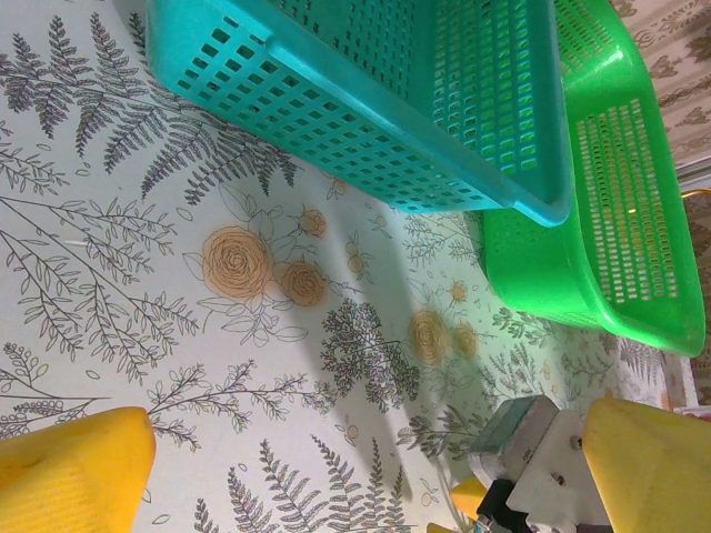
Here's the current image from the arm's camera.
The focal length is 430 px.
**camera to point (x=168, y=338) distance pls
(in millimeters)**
Somewhere near 198 mm.

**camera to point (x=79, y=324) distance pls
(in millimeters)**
Somewhere near 177 mm.

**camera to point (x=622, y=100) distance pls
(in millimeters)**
Somewhere near 524 mm.

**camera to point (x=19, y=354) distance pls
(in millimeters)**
Somewhere near 163 mm.

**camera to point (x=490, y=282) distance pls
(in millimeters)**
Somewhere near 364 mm.

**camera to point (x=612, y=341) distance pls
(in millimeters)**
Somewhere near 509 mm.

